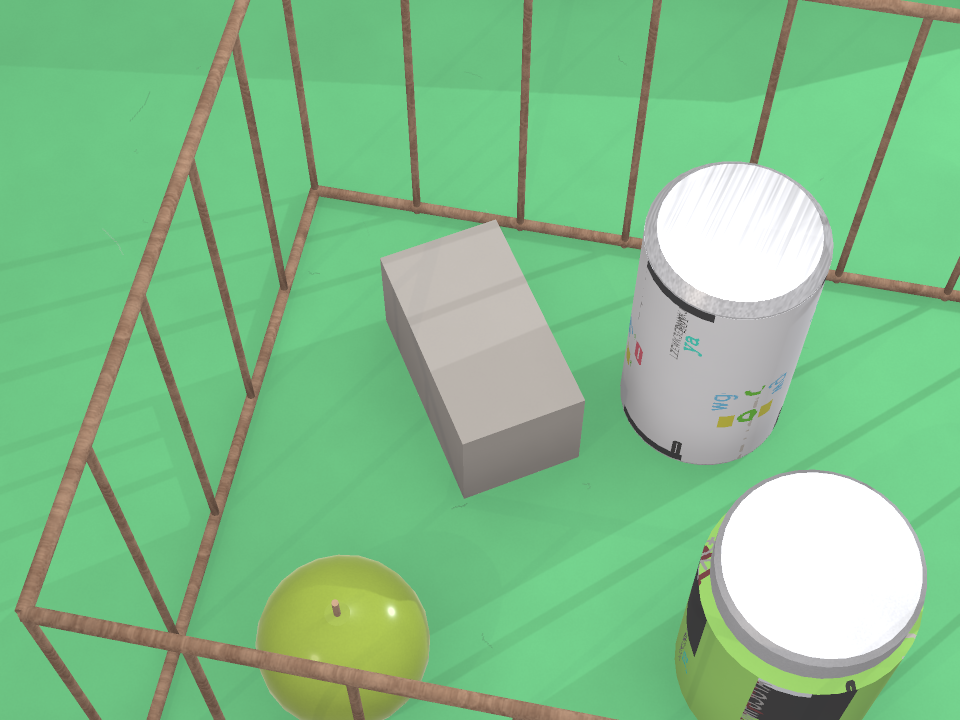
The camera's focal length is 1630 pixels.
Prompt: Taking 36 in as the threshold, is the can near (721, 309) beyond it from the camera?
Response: nope

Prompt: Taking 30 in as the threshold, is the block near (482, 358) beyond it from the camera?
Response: nope

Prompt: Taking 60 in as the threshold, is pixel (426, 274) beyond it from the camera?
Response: nope

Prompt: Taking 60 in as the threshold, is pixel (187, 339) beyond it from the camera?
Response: nope

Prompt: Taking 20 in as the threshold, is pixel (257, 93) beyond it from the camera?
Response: yep

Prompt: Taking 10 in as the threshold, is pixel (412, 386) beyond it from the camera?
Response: yep

